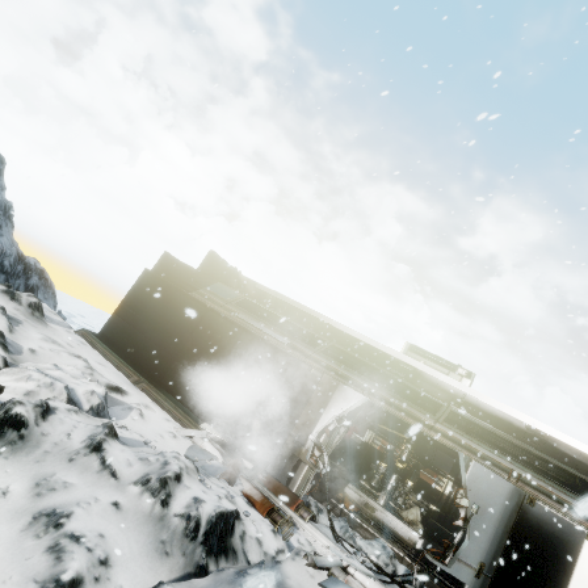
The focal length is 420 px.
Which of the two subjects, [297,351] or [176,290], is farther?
[176,290]

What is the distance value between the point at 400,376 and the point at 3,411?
924 centimetres

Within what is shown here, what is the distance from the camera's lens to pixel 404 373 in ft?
40.2

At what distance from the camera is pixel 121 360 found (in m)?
13.0

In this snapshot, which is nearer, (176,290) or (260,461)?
(260,461)

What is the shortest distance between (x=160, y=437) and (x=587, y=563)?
27.4 ft

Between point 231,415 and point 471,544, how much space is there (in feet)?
20.1

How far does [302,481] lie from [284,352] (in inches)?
122

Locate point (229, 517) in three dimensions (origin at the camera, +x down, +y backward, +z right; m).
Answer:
(3.50, -6.99, -1.00)

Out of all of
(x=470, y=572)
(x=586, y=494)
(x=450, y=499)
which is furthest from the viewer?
(x=450, y=499)

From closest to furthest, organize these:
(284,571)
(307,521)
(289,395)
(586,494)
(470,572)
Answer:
(284,571) → (470,572) → (307,521) → (289,395) → (586,494)

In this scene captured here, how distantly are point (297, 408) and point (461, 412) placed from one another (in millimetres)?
3959

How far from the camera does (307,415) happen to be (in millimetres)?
10236

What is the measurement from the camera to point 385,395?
10.4 metres

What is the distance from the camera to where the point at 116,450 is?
7.26 metres

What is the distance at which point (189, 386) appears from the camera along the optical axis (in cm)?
1230

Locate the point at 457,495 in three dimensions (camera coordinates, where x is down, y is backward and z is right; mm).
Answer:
(7317, -15766, 6011)

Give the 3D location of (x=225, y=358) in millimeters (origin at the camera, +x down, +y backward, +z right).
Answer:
(1810, -12159, -1911)

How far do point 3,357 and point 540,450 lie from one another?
462 inches

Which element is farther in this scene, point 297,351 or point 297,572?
point 297,351

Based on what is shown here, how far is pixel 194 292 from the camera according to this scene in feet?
46.8

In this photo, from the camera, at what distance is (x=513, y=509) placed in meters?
8.02

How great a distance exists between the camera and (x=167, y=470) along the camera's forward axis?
7.07 m
